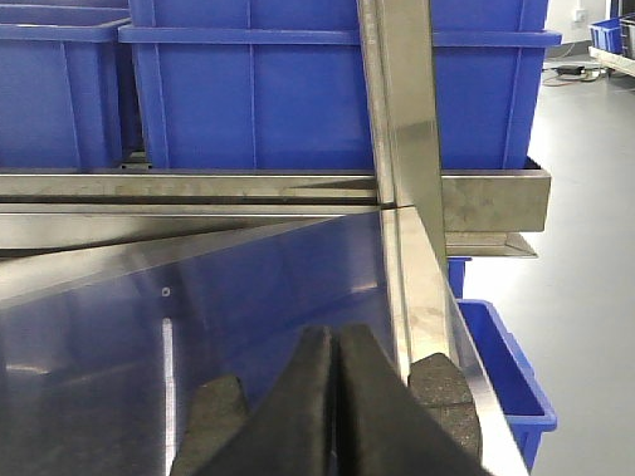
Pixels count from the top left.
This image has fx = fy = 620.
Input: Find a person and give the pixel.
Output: I can't spot any person.
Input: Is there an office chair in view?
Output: nope
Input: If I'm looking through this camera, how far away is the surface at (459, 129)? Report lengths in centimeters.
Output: 71.3 cm, roughly.
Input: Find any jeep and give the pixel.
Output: The camera can't see the jeep from here.
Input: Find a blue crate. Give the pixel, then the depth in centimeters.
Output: (508, 367), 109.9 cm
